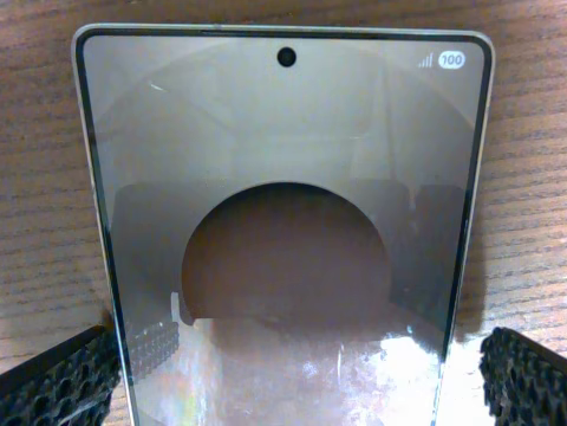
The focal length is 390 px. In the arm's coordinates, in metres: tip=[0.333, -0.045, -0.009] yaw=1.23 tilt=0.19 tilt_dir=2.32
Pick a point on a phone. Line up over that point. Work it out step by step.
Phone: at (285, 137)
Spot straight below the gripper: (300, 343)
Gap right in the picture ≈ -0.004 m
Gap up in the picture ≈ 0.052 m
Picture right, in the arm's axes = (cos(yaw), sin(yaw)) = (cos(1.23), sin(1.23)) = (0.334, 0.942)
Picture up, in the arm's axes = (-sin(yaw), cos(yaw)) = (-0.942, 0.334)
Move = gap right * picture right + gap up * picture up = -0.004 * (0.334, 0.942) + 0.052 * (-0.942, 0.334) = (-0.050, 0.014) m
Target = tip + move = (0.333, -0.045) + (-0.050, 0.014) = (0.283, -0.031) m
Distance to move = sqrt((-0.050)^2 + 0.014^2) = 0.052 m
Lined up to begin with (within 0.02 m)? 0.052 >= 0.02, so no
